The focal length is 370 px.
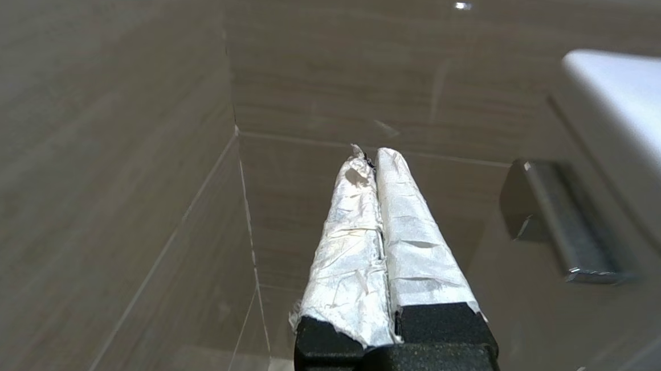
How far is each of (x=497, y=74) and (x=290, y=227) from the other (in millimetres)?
317

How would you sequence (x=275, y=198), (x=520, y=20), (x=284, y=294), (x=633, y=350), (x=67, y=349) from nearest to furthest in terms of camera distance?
(x=633, y=350) → (x=67, y=349) → (x=520, y=20) → (x=275, y=198) → (x=284, y=294)

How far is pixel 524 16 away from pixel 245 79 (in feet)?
0.875

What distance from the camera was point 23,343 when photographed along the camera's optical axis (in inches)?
7.17

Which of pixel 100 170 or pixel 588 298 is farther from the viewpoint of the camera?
pixel 100 170

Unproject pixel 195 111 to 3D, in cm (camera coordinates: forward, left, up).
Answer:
(34.2, 12.4, 6.8)

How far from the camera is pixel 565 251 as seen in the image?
6.50 inches

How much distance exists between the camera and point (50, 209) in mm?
190

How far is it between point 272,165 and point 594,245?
34.2 centimetres

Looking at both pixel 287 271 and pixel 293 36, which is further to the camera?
pixel 287 271

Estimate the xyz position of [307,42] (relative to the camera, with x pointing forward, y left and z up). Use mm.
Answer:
(347, 21, 135)

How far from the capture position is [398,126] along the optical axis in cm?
39.5

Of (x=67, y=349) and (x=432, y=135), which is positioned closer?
(x=67, y=349)

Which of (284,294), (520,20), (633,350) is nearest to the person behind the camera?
(633,350)

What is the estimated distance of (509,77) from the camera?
0.352m

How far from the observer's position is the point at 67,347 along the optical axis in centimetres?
21.3

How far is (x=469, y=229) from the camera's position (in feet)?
1.581

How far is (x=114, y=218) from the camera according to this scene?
0.245 metres

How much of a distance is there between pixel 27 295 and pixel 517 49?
0.399 m

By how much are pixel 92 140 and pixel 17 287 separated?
0.084m

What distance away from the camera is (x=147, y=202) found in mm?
285

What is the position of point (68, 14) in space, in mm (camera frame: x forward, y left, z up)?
(186, 132, 87)

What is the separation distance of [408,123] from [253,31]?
18.0cm
